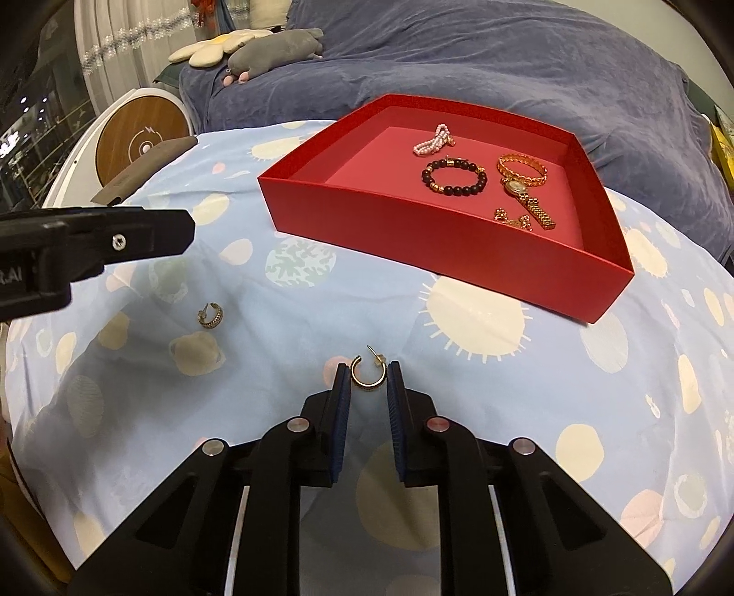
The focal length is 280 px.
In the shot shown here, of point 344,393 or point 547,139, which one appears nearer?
point 344,393

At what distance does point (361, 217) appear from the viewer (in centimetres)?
16.0

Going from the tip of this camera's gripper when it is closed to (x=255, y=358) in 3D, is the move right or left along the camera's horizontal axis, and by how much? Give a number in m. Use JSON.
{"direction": "left", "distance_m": 0.062}

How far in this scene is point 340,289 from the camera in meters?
0.17

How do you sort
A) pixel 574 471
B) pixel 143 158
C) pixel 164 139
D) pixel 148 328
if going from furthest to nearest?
1. pixel 164 139
2. pixel 143 158
3. pixel 148 328
4. pixel 574 471

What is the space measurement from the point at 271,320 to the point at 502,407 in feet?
0.44

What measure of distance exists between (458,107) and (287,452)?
1.182 ft

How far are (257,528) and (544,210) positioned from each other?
0.27 metres

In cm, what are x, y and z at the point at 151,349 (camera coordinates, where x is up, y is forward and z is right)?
(-3.5, 14.8, -14.6)

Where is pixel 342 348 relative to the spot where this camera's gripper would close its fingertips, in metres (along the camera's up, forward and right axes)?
(0.010, 0.017, -0.014)

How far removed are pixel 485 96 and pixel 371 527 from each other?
809 mm

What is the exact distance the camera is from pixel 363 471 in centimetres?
10.8

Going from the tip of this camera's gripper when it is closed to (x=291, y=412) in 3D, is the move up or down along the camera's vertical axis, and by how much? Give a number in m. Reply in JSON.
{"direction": "down", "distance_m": 0.019}

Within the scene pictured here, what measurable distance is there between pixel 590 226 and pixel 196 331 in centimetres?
29.5

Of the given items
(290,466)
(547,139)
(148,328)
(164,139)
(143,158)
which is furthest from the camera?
(164,139)

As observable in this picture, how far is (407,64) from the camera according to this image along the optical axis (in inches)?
27.51

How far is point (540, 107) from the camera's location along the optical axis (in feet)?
1.61

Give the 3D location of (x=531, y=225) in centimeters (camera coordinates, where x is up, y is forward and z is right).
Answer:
(5.8, 19.4, 13.2)

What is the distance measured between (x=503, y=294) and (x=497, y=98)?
0.67m

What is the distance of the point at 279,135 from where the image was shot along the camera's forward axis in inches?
12.93

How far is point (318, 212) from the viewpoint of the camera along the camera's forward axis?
0.566 feet

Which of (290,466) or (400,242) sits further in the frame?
(400,242)

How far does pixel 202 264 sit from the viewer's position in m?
0.19

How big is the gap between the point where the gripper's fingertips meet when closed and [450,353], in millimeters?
44

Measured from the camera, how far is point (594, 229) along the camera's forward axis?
0.516 feet

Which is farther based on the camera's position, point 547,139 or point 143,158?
point 143,158

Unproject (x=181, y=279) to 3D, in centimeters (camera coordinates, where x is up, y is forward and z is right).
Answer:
(1.4, 18.4, -14.3)
